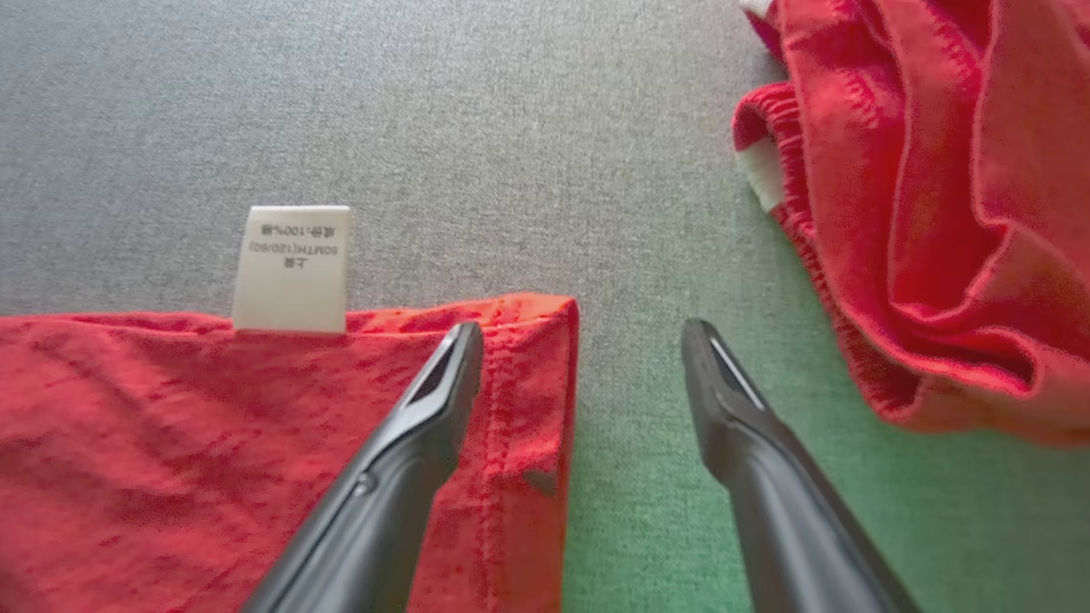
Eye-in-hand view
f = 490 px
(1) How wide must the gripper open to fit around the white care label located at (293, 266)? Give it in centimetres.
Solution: 3.0 centimetres.
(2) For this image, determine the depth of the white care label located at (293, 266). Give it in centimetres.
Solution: 13.3 centimetres.
